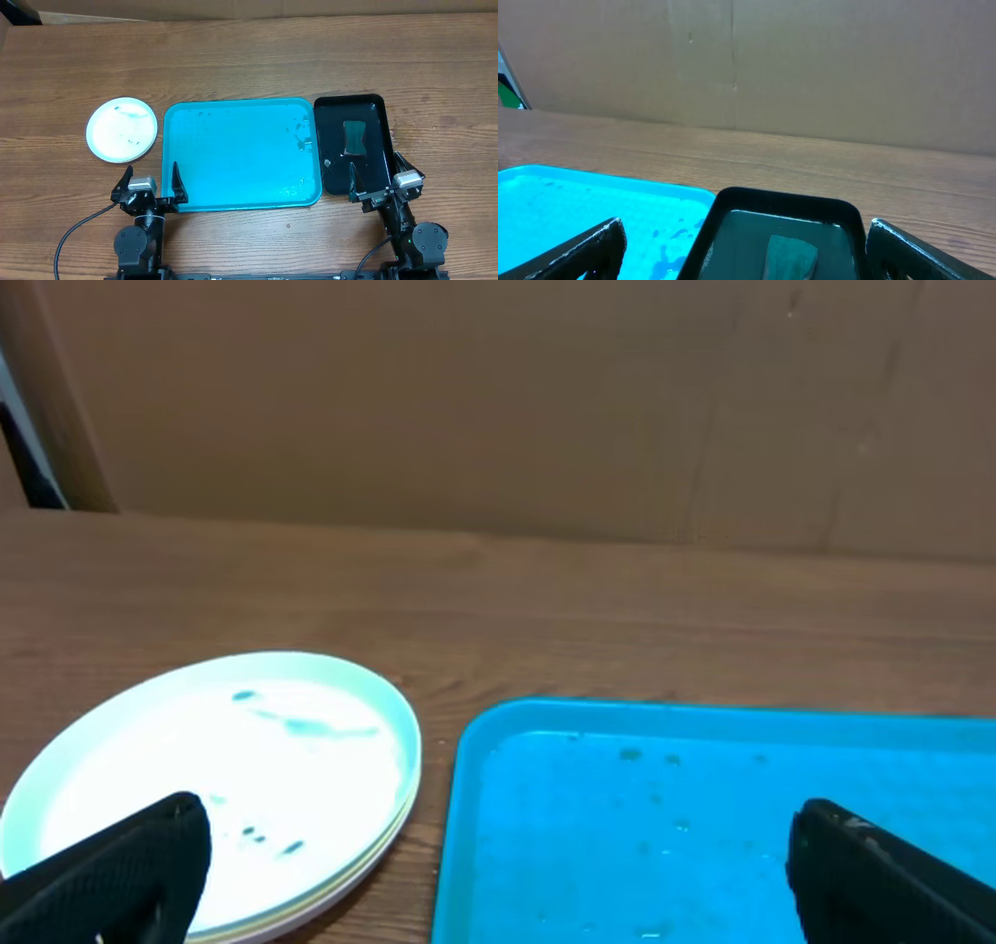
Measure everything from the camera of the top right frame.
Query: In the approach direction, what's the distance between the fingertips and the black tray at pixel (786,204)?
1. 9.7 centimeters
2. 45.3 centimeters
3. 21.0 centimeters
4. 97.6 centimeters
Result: 3
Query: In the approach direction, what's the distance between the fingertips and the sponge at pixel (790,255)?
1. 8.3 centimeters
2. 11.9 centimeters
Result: 2
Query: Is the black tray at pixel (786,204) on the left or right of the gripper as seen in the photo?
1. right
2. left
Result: 1
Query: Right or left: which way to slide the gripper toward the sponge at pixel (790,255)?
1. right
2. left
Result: 1
